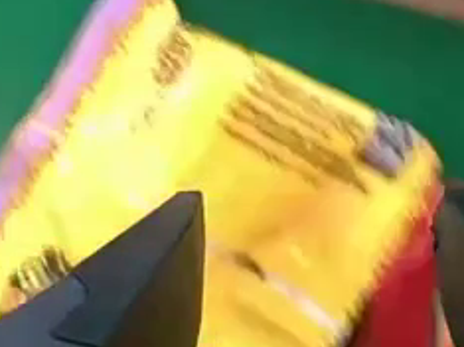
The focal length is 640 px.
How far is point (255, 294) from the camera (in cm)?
12.1
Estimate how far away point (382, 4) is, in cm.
13.2
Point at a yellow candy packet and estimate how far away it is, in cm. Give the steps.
Pixel: (168, 113)
Opposite edges: (16, 130), (349, 330)
Apparent size = √((349 − 16)² + (330 − 130)²) = 388 px
Real size ≈ 7.8 cm
Distance from the camera = focal length × real size ÷ apparent size = 640 × 7.8 ÷ 388 = 12.9 cm
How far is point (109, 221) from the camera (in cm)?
12.7
